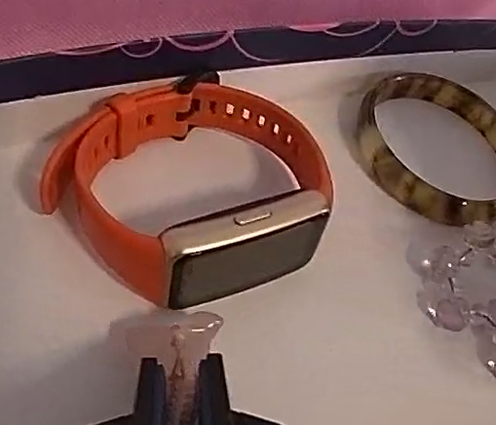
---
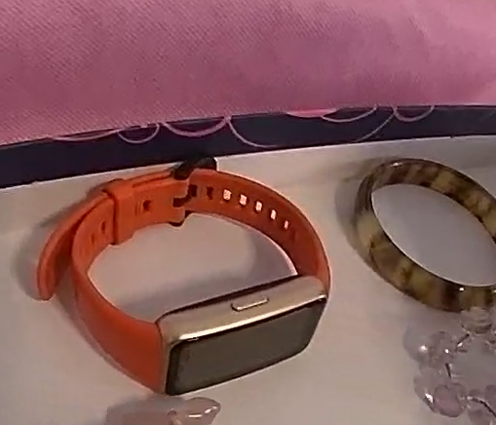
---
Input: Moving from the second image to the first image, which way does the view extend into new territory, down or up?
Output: down
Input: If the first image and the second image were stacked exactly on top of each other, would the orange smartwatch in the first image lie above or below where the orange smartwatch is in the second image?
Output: above
